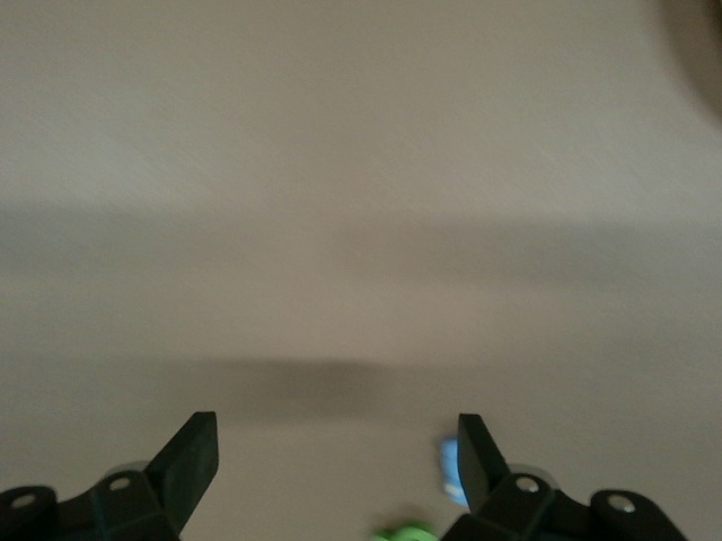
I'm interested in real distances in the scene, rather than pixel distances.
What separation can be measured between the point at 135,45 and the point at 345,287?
5.72 inches

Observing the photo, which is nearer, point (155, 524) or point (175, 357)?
point (155, 524)

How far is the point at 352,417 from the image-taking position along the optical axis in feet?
0.742

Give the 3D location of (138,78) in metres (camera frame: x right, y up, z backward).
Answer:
(-0.103, 0.089, -0.196)

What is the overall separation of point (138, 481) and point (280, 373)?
115 millimetres

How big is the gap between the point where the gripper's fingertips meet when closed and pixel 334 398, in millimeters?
60

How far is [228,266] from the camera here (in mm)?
211

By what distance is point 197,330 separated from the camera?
21.5 cm

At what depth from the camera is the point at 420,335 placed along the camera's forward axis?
8.72 inches

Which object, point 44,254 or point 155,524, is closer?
point 155,524

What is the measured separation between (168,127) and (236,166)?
0.035 metres

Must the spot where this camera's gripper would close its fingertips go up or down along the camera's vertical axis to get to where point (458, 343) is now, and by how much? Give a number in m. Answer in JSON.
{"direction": "up", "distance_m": 0.028}

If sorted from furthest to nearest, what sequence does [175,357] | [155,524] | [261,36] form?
1. [175,357]
2. [261,36]
3. [155,524]

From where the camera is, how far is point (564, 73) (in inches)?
8.09

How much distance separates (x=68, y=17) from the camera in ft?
0.628

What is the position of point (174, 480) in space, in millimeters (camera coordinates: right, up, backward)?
(-52, -56, -119)

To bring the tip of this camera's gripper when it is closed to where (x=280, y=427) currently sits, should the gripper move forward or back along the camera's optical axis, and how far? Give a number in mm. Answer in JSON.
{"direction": "forward", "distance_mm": 61}

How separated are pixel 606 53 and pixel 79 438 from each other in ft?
1.054

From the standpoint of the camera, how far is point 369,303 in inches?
8.57

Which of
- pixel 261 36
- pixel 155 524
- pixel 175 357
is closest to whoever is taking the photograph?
pixel 155 524

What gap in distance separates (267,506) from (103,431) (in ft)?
0.306

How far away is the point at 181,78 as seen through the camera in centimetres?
19.7

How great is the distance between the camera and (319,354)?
0.723 ft

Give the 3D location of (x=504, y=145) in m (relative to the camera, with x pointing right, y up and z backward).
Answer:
(0.067, 0.062, -0.209)

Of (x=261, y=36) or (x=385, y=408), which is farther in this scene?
(x=385, y=408)

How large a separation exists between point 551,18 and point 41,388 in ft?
0.997

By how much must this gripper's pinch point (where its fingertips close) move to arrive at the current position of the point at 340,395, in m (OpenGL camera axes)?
(-0.002, 0.001, -0.060)
